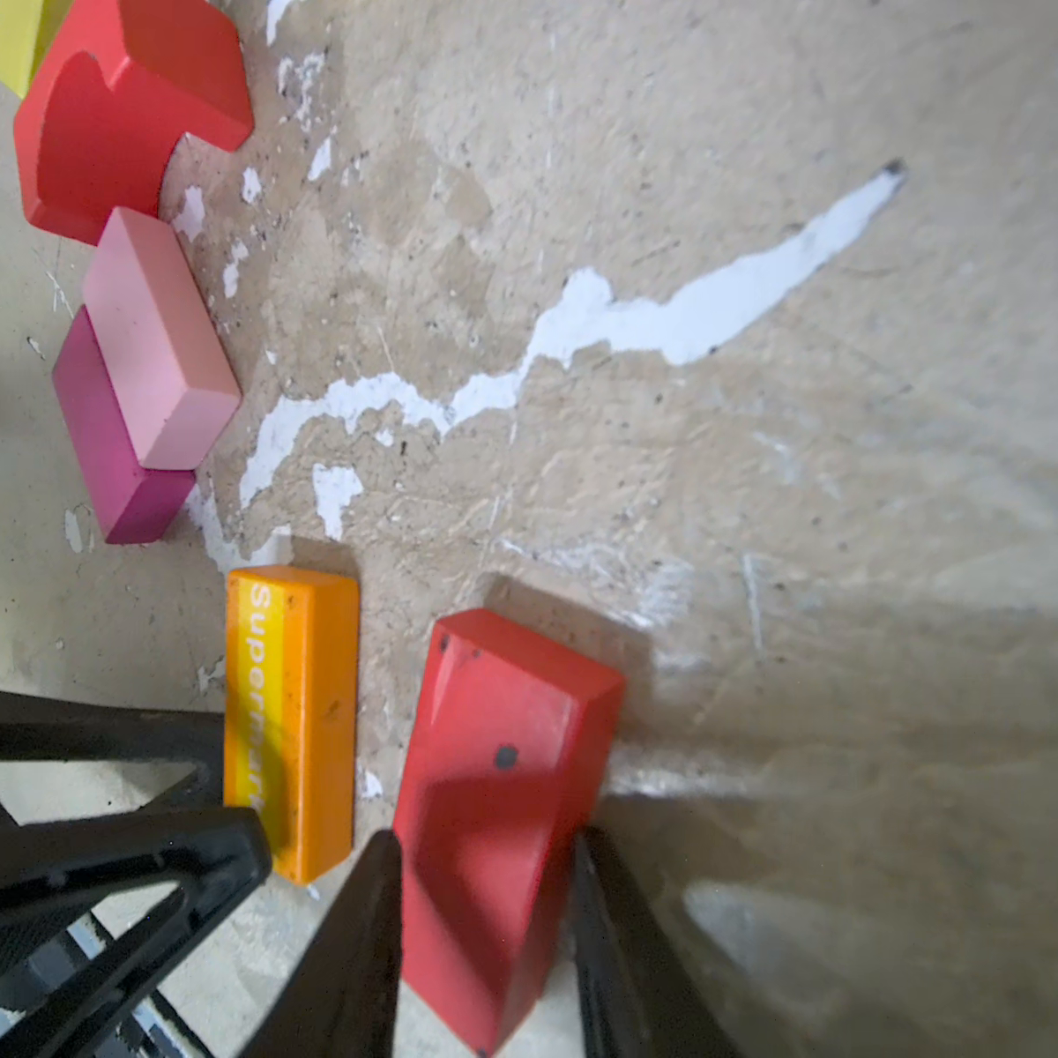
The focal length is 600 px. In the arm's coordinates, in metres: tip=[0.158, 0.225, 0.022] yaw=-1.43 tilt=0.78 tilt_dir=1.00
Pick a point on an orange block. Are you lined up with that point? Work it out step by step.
Orange block: pixel (294, 611)
Where the gripper would land if lowered straight down: (477, 867)
Offset right in the picture ~ -0.045 m
Offset up in the picture ~ 0.035 m
Picture right, in the arm's axes = (cos(yaw), sin(yaw)) = (cos(-1.43), sin(-1.43)) = (0.140, -0.990)
Picture up, in the arm's axes = (-sin(yaw), cos(yaw)) = (0.990, 0.140)
Move = offset right * picture right + offset up * picture up = -0.045 * (0.140, -0.990) + 0.035 * (0.990, 0.140) = (0.028, 0.049) m
New position = tip + move = (0.158, 0.225) + (0.028, 0.049) = (0.186, 0.274) m
Length of the move = sqrt(0.028**2 + 0.049**2) = 0.056 m
Lined up (within 0.02 m)? 0.056 >= 0.02, so no
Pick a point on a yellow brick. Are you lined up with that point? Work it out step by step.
Yellow brick: pixel (23, 49)
Where the gripper would land if lowered straight down: (477, 867)
Offset right in the picture ~ -0.129 m
Offset up in the picture ~ 0.167 m
Picture right, in the arm's axes = (cos(yaw), sin(yaw)) = (cos(-1.43), sin(-1.43)) = (0.140, -0.990)
Picture up, in the arm's axes = (-sin(yaw), cos(yaw)) = (0.990, 0.140)
Move = offset right * picture right + offset up * picture up = -0.129 * (0.140, -0.990) + 0.167 * (0.990, 0.140) = (0.147, 0.151) m
New position = tip + move = (0.158, 0.225) + (0.147, 0.151) = (0.305, 0.376) m
Length of the move = sqrt(0.147**2 + 0.151**2) = 0.211 m
Lined up (within 0.02 m)? 0.211 >= 0.02, so no
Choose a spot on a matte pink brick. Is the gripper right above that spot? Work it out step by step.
Matte pink brick: pixel (170, 372)
Where the gripper would land if lowered straight down: (477, 867)
Offset right in the picture ~ -0.088 m
Offset up in the picture ~ 0.085 m
Picture right, in the arm's axes = (cos(yaw), sin(yaw)) = (cos(-1.43), sin(-1.43)) = (0.140, -0.990)
Picture up, in the arm's axes = (-sin(yaw), cos(yaw)) = (0.990, 0.140)
Move = offset right * picture right + offset up * picture up = -0.088 * (0.140, -0.990) + 0.085 * (0.990, 0.140) = (0.072, 0.099) m
New position = tip + move = (0.158, 0.225) + (0.072, 0.099) = (0.230, 0.324) m
Length of the move = sqrt(0.072**2 + 0.099**2) = 0.122 m
Lined up (within 0.02 m)? 0.122 >= 0.02, so no
